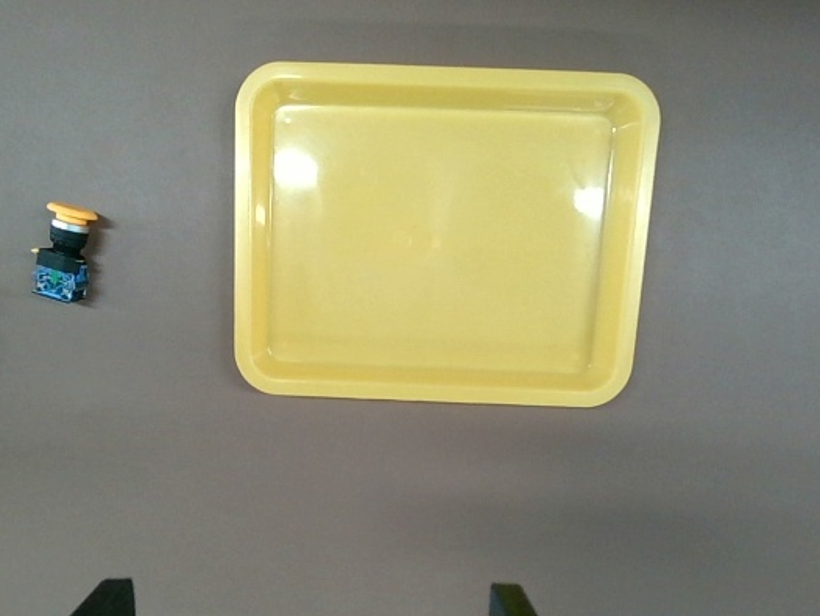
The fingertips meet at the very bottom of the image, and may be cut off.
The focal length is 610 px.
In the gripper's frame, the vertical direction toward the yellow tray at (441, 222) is up.
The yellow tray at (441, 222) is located 40.5 cm from the end effector's fingertips.
